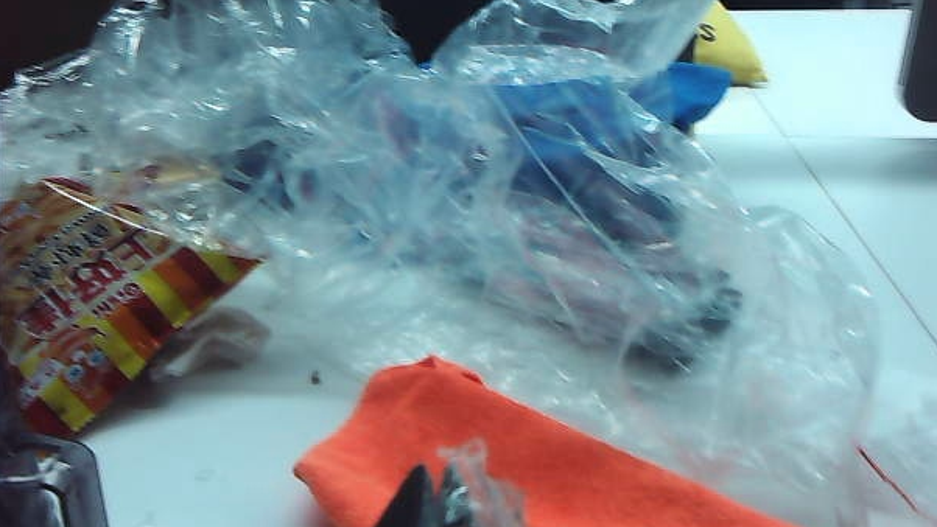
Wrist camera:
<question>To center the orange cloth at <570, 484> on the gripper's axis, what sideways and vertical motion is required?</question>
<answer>right: 3.5 centimeters; down: 18.1 centimeters</answer>
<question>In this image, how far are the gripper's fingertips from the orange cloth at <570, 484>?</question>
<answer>22.6 centimeters</answer>
